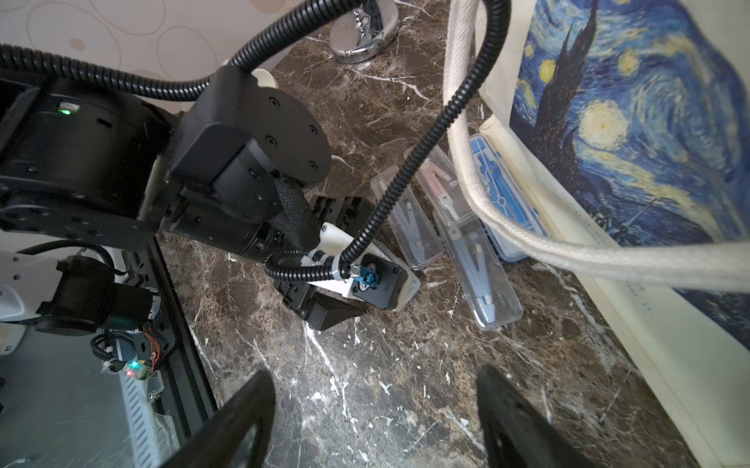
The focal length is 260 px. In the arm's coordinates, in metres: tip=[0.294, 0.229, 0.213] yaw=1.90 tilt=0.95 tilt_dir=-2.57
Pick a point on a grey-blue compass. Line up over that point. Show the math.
Grey-blue compass: at (411, 226)
Where the gripper would land: (438, 372)
Gap right in the image ≈ -0.017 m
Gap up in the image ≈ 0.152 m
Image right, in the arm's axes = (cos(yaw), sin(yaw)) = (cos(1.90), sin(1.90)) = (-0.323, 0.946)
Image up, in the arm's axes = (-sin(yaw), cos(yaw)) = (-0.946, -0.323)
Move = gap right × image right + gap up × image up = -0.017 × (-0.323, 0.946) + 0.152 × (-0.946, -0.323) = (-0.138, -0.065) m
New position = tip + move = (0.294, 0.229) + (-0.138, -0.065) = (0.156, 0.164) m
Length of the move = √((-0.138)² + (-0.065)²) = 0.153 m
Lined up to begin with (within 0.02 m)? 0.153 ≥ 0.02, so no
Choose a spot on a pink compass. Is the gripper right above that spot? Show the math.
Pink compass: at (436, 185)
Where the gripper would land: (438, 372)
Gap right in the image ≈ 0.019 m
Gap up in the image ≈ 0.189 m
Image right, in the arm's axes = (cos(yaw), sin(yaw)) = (cos(1.90), sin(1.90)) = (-0.323, 0.946)
Image up, in the arm's axes = (-sin(yaw), cos(yaw)) = (-0.946, -0.323)
Move = gap right × image right + gap up × image up = 0.019 × (-0.323, 0.946) + 0.189 × (-0.946, -0.323) = (-0.185, -0.043) m
New position = tip + move = (0.294, 0.229) + (-0.185, -0.043) = (0.109, 0.186) m
Length of the move = √((-0.185)² + (-0.043)²) = 0.190 m
Lined up (within 0.02 m)? 0.190 ≥ 0.02, so no
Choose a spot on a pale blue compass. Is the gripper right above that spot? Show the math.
Pale blue compass: at (482, 279)
Where the gripper would land: (438, 372)
Gap right in the image ≈ 0.055 m
Gap up in the image ≈ 0.083 m
Image right, in the arm's axes = (cos(yaw), sin(yaw)) = (cos(1.90), sin(1.90)) = (-0.323, 0.946)
Image up, in the arm's axes = (-sin(yaw), cos(yaw)) = (-0.946, -0.323)
Move = gap right × image right + gap up × image up = 0.055 × (-0.323, 0.946) + 0.083 × (-0.946, -0.323) = (-0.096, 0.025) m
New position = tip + move = (0.294, 0.229) + (-0.096, 0.025) = (0.198, 0.254) m
Length of the move = √((-0.096)² + 0.025²) = 0.099 m
Lined up (within 0.02 m)? 0.099 ≥ 0.02, so no
